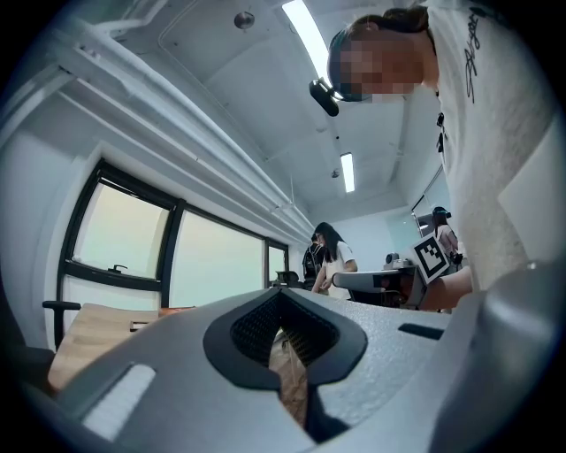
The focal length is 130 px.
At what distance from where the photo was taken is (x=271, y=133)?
7.000 feet

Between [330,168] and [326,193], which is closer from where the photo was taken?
[330,168]

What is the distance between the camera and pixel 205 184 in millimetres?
1308

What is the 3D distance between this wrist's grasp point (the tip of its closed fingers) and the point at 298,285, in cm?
165.7

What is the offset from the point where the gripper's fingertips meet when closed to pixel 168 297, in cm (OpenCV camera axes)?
(-105.5, 61.7, 80.0)

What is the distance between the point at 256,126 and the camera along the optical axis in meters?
1.990

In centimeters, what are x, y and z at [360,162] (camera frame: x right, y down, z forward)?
(188.3, -151.7, 280.1)

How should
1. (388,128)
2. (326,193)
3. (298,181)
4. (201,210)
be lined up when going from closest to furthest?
(201,210) < (388,128) < (298,181) < (326,193)

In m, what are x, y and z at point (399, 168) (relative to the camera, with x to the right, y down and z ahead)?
(3.177, -1.536, 2.794)

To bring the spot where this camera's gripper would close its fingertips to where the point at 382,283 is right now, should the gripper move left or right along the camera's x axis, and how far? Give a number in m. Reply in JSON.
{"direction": "right", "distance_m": 0.138}

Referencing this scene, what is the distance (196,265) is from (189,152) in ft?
3.972

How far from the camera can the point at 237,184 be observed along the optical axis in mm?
1409

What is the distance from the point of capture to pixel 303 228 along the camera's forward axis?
2.942 metres

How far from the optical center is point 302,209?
3.859m

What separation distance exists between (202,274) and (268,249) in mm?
1376

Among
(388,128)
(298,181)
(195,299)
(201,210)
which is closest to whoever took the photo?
(195,299)

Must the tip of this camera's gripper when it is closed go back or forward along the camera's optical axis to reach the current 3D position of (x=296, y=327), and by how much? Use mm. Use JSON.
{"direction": "back", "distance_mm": 29}

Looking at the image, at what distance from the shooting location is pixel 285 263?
3.123 meters

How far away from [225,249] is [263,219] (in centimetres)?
75.5

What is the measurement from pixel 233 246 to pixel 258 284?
2.722 feet

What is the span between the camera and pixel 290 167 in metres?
2.919

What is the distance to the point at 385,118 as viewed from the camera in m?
1.733

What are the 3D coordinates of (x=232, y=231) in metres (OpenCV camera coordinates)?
(-0.777, 0.102, 1.976)

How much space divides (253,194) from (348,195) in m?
3.428

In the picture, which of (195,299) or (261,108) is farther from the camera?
(261,108)

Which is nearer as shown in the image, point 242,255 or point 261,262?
point 242,255

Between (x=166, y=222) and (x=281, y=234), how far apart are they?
6.401 ft
